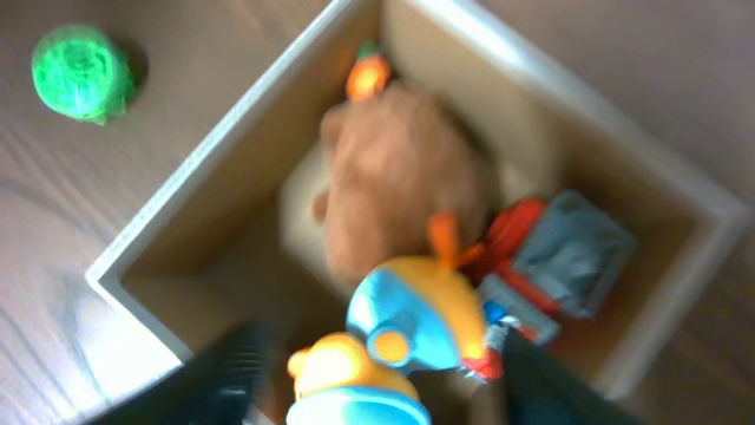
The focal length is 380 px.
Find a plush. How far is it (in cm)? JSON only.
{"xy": [405, 163], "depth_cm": 16.6}
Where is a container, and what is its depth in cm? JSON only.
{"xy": [210, 263], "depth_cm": 23.3}
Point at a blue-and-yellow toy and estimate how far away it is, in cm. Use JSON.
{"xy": [415, 319], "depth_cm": 13.8}
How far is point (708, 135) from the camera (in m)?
0.257
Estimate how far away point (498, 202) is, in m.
0.241
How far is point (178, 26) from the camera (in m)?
0.268
